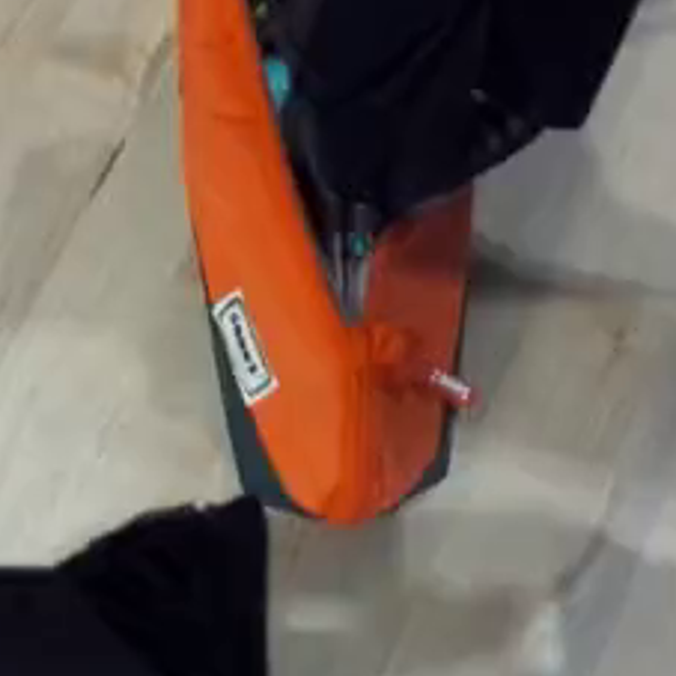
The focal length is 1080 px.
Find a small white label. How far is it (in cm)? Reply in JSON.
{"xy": [257, 379], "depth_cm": 36.7}
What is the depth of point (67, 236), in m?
0.430
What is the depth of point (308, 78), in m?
0.280
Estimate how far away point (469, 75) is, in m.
0.290
